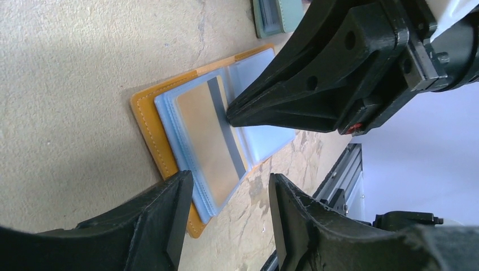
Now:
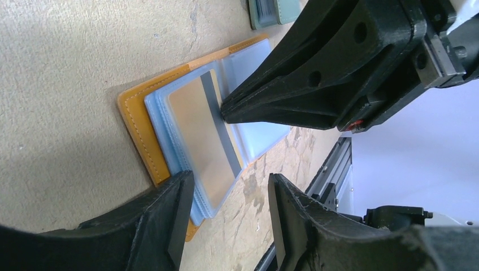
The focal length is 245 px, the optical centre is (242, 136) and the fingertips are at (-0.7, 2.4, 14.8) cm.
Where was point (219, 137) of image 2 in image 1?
[225, 139]
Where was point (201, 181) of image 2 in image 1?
[207, 181]
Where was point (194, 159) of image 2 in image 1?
[200, 160]
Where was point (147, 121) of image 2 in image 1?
[157, 121]
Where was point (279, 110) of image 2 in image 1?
[281, 113]
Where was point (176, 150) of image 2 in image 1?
[184, 149]
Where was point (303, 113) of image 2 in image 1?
[304, 117]
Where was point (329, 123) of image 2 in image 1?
[329, 126]
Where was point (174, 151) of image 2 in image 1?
[182, 150]
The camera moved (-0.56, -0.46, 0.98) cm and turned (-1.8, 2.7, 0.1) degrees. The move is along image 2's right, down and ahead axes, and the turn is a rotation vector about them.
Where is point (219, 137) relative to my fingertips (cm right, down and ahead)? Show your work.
Same point in image 1: (225, 139)
Lens distortion: small
Without the rotation = (225, 139) rotated by (1.8, -2.7, -0.1) degrees = (213, 131)
Parallax in x = 213 − 219 = -6 px, too small to triangulate
Depth ≈ 18.1 cm
Right of the camera = (x − centre x) × depth ÷ focal length = (219 − 242) × 18.1 ÷ 245 = -1.7 cm
Down from the camera = (y − centre y) × depth ÷ focal length = (137 − 136) × 18.1 ÷ 245 = 0.1 cm
Offset = (right, down, depth) − fingertips = (-1.7, 0.1, 18.1) − (-0.7, 2.4, 14.8) = (-1.0, -2.3, 3.3) cm
If I closed now, would that point be between the fingertips? no
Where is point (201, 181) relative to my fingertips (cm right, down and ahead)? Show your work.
Same point in image 1: (207, 181)
Lens distortion: small
Without the rotation = (207, 181) rotated by (1.8, -2.7, -0.1) degrees = (195, 173)
Parallax in y = 173 − 181 = -8 px, too small to triangulate
Depth ≈ 16.1 cm
Right of the camera = (x − centre x) × depth ÷ focal length = (201 − 242) × 16.1 ÷ 245 = -2.7 cm
Down from the camera = (y − centre y) × depth ÷ focal length = (181 − 136) × 16.1 ÷ 245 = 3.0 cm
Offset = (right, down, depth) − fingertips = (-2.7, 3.0, 16.1) − (-0.7, 2.4, 14.8) = (-2.0, 0.6, 1.3) cm
If I closed now, would that point be between the fingertips? maybe
